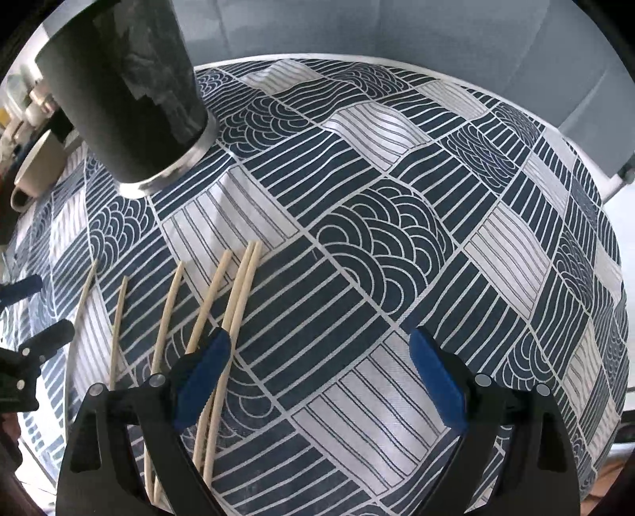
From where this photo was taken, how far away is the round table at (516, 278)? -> It's about 13.2 cm away.
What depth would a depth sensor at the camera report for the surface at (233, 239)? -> Its depth is about 14.3 cm.
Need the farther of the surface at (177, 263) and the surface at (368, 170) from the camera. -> I think the surface at (368, 170).
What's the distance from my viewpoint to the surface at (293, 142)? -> 17.3 cm, roughly.
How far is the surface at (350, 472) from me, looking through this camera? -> Approximately 9.5 cm.
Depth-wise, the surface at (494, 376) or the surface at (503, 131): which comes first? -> That's the surface at (494, 376).
